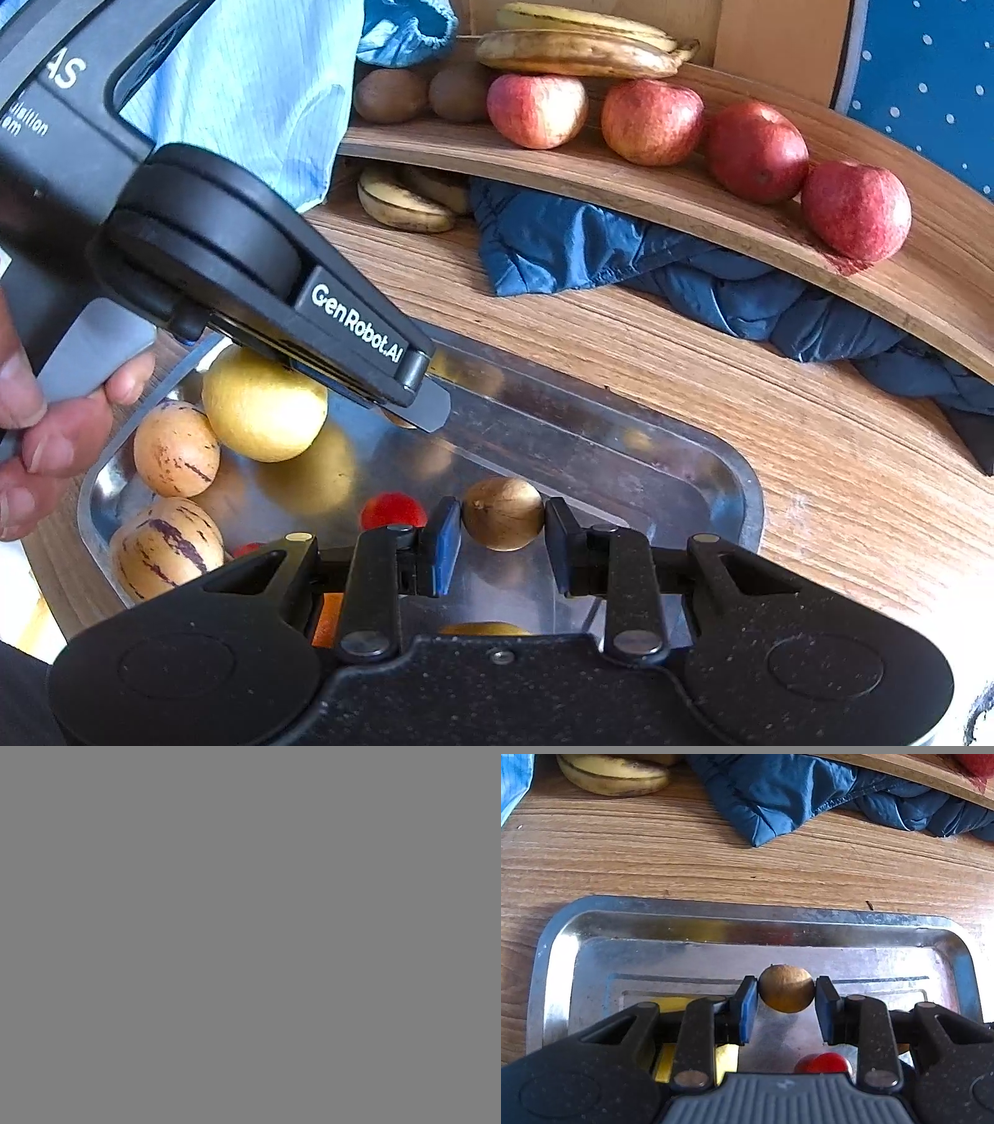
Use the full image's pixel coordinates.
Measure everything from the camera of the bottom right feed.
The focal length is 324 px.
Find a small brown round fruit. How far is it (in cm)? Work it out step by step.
Location: (785, 986)
Edge pixels: (786, 964), (786, 1013)
Span in the image = 1013 - 964 = 49 px
True span ≈ 2.3 cm
Distance from the camera = focal length × true span / span in the image = 324 × 2.3 / 49 = 15.2 cm
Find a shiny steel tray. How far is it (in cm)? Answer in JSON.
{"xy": [740, 909], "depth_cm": 19.0}
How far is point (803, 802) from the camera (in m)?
0.231
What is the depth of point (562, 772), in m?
0.218
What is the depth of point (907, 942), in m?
0.225
